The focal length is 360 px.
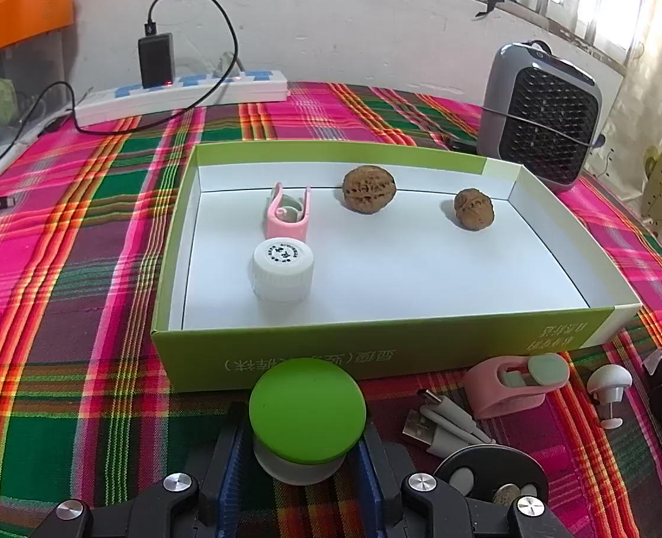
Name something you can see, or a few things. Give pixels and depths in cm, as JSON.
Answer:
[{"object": "green-topped round jar", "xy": [307, 418], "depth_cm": 9.4}, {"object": "black charger", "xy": [155, 60], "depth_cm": 33.5}, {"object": "plaid tablecloth", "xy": [20, 284], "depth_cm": 14.9}]

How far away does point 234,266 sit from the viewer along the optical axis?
17.4cm

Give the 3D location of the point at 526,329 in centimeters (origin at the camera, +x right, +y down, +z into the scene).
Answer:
(8.0, 2.2, 13.2)

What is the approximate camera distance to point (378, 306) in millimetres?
167

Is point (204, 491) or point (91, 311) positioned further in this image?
point (91, 311)

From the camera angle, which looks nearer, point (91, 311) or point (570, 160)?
point (91, 311)

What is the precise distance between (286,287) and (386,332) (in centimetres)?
5.4

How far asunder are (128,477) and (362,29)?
0.606m

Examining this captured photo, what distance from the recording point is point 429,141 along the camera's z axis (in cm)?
34.8

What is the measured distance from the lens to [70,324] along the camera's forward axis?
0.137m

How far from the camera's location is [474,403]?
125 mm

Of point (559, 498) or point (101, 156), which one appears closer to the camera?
point (559, 498)

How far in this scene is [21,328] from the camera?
0.425 ft

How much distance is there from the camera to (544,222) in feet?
0.767

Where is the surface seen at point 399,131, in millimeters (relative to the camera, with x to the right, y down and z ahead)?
(70, -142, 350)

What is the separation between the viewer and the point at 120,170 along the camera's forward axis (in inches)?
9.59

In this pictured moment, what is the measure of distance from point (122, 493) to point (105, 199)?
19.4 centimetres

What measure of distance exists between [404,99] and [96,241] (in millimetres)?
450
